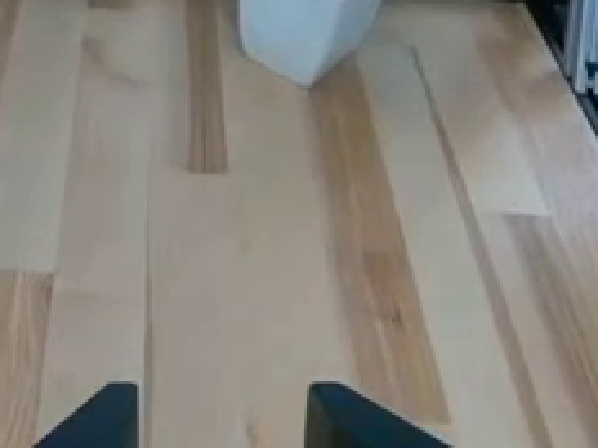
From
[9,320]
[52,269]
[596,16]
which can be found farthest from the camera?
[596,16]

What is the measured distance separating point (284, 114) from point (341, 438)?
0.43 metres

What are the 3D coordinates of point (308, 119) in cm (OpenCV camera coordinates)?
(0.4, -6.1, 51.0)

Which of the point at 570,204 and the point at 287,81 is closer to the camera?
the point at 570,204

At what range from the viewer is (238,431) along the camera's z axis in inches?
13.60

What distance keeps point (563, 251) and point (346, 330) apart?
142 mm

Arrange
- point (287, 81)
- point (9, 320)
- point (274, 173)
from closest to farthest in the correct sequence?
point (9, 320) → point (274, 173) → point (287, 81)

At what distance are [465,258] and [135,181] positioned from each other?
176 millimetres

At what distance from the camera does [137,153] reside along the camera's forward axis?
45.6cm

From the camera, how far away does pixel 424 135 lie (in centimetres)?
52.2

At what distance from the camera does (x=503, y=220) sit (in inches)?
18.87

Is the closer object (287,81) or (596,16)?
(287,81)

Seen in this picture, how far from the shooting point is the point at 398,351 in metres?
0.40

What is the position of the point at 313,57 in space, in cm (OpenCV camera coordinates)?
(0.7, -9.9, 51.7)

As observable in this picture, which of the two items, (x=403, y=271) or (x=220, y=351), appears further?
(x=403, y=271)

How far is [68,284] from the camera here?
38.1 cm

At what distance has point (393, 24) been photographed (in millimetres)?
610

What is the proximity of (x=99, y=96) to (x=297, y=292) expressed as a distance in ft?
0.58

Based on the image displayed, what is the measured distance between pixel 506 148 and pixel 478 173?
3.4cm

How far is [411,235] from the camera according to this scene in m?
0.46

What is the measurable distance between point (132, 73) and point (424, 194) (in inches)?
7.37

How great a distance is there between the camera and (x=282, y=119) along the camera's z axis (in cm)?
50.6

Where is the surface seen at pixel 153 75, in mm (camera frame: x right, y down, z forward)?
(-90, -90, 510)
